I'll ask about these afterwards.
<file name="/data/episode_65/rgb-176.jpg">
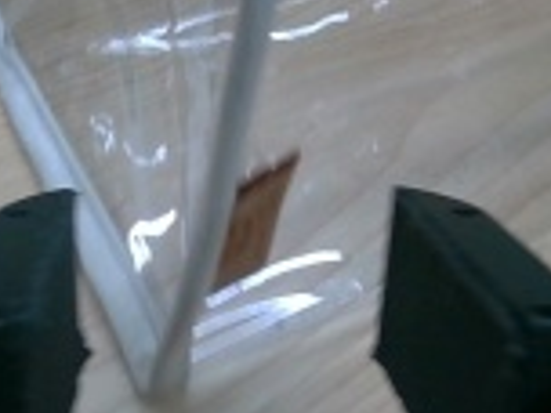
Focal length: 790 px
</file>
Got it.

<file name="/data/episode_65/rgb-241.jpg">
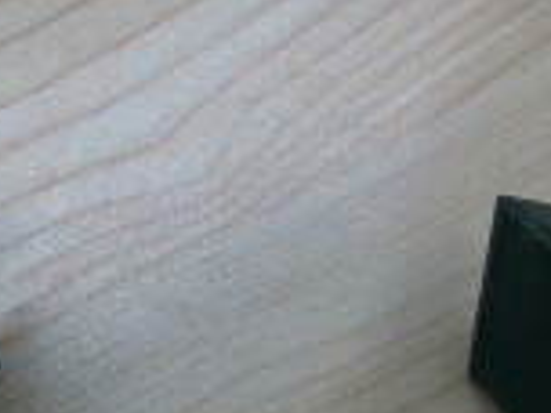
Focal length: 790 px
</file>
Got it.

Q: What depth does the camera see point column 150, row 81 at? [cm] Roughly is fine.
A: 13 centimeters.
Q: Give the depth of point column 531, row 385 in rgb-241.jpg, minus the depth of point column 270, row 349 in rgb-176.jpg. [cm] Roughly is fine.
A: -9 centimeters.
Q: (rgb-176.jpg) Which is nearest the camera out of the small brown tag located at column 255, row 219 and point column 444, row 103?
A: The small brown tag located at column 255, row 219.
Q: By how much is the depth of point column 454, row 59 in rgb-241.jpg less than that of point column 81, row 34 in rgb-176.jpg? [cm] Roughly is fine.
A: 9 centimeters.
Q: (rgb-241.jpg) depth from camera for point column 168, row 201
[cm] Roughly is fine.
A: 12 centimeters.
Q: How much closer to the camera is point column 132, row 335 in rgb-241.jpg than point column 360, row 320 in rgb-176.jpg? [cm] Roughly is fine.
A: 8 centimeters.
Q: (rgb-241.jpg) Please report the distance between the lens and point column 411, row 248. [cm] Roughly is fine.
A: 12 centimeters.
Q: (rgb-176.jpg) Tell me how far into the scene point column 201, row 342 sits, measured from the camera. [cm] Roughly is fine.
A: 18 centimeters.
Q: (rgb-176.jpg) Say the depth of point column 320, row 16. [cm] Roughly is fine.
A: 25 centimeters.
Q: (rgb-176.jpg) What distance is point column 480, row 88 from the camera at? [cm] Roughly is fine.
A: 24 centimeters.
